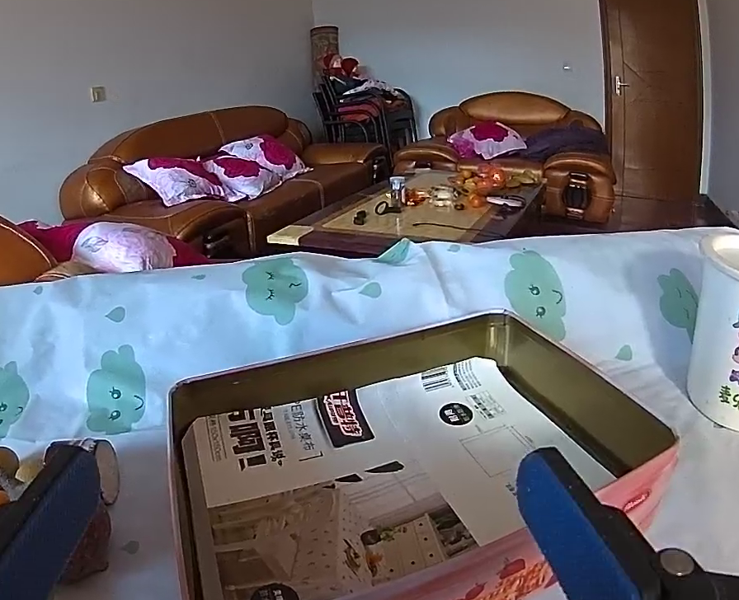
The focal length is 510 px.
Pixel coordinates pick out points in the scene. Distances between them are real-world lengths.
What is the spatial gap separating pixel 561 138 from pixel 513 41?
1.12 m

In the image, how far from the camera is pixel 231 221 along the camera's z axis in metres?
2.21

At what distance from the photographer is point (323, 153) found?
351.6 centimetres

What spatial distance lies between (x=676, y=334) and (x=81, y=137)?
9.408 feet

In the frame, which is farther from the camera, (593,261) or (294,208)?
(294,208)

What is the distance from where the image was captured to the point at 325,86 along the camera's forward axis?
13.196 ft

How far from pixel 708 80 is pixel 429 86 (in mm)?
2516

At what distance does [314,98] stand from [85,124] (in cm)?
229.0

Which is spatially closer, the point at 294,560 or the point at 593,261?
the point at 294,560

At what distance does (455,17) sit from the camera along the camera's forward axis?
3829 millimetres

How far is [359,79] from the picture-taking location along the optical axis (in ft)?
13.19

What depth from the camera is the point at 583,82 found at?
12.073 feet

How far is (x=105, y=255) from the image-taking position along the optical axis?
122.6 cm

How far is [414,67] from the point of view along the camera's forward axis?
413.1 cm

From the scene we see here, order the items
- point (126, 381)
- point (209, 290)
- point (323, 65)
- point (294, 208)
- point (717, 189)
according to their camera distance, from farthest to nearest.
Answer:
1. point (323, 65)
2. point (717, 189)
3. point (294, 208)
4. point (209, 290)
5. point (126, 381)

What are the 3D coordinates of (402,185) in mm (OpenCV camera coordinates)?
(139, -454, 1992)

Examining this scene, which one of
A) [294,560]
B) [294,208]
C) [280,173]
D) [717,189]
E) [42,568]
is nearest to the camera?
[42,568]

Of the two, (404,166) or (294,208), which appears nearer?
(294,208)

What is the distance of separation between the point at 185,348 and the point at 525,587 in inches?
9.46

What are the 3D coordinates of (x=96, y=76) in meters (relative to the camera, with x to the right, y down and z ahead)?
(-1.509, -1.293, 2.373)

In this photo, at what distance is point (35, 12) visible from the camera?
1.91m

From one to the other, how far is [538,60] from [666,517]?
170.04 inches

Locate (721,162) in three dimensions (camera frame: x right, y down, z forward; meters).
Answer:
(2.847, -1.076, 3.228)
